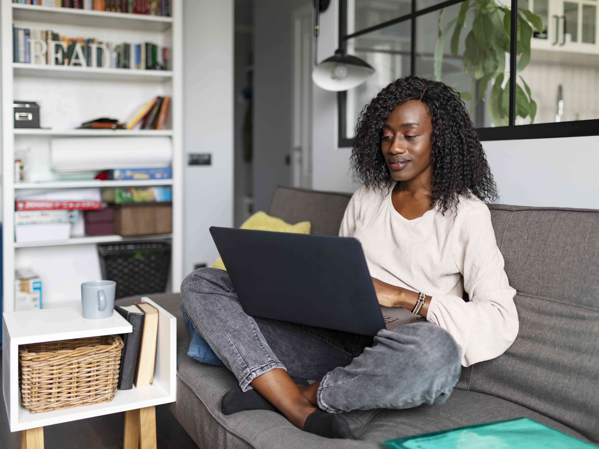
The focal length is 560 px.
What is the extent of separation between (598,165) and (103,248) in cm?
248

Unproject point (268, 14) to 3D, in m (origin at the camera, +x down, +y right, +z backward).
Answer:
(-1.94, -0.29, -5.23)

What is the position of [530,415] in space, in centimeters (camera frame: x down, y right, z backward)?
(42, 51, -123)

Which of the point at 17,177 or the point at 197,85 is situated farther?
the point at 197,85

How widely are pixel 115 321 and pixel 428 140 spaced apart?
0.99 metres

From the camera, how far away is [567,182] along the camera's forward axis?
5.42 ft

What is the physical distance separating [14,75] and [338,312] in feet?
8.29

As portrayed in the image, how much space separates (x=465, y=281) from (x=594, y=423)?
416 mm

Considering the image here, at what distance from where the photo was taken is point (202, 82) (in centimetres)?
342

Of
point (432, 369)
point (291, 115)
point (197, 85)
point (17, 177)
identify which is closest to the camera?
point (432, 369)

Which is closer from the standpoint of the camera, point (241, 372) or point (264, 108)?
point (241, 372)

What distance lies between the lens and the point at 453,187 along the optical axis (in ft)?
5.00

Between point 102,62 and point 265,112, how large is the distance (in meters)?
2.40

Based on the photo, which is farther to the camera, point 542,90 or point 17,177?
point 17,177

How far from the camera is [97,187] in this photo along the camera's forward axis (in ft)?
10.6

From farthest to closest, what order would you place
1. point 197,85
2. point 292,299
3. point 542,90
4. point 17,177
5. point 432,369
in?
point 197,85
point 17,177
point 542,90
point 292,299
point 432,369

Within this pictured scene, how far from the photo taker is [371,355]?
46.2 inches

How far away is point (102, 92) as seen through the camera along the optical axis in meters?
3.19

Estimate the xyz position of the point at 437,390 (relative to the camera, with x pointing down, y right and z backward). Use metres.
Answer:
(0.33, 0.28, -1.13)

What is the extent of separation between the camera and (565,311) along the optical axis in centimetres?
129

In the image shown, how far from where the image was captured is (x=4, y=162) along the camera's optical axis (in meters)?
2.73

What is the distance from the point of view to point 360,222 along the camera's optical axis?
1761 millimetres

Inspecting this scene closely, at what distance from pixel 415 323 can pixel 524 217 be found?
0.51 metres
